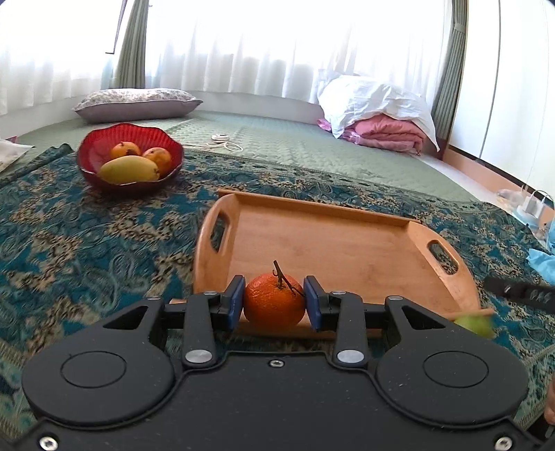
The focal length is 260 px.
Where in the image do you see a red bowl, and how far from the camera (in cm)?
[101,139], 42.4 cm

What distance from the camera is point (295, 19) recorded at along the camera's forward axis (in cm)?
129.6

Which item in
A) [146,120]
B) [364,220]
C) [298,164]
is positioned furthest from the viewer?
[146,120]

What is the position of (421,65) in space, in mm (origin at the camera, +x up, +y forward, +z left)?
(1114, 1415, -1049)

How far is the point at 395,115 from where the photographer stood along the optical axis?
129.2 cm

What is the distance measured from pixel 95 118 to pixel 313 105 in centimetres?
132.7

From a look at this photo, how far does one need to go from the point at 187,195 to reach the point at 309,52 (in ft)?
4.82

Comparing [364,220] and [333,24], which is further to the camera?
[333,24]

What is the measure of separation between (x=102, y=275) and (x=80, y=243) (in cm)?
8.0

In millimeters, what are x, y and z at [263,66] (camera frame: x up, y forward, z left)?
(980, 1459, 83)

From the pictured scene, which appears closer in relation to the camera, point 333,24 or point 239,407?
point 239,407

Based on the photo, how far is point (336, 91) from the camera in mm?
1381

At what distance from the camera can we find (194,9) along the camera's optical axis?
3.977ft

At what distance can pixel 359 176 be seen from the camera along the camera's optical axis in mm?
748

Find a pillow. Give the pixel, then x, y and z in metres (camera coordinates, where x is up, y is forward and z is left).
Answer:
[135, 104], at (0.561, 1.048, 0.690)

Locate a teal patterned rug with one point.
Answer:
(87,243)

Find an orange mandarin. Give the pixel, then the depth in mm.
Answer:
(274,301), 120 mm

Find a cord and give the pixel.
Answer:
[222,142]

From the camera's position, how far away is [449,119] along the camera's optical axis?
1451mm

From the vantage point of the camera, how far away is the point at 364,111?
4.196 ft

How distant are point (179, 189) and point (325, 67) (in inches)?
57.66

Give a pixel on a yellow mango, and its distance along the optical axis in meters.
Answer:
(129,169), 0.382 meters

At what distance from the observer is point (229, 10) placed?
1247mm
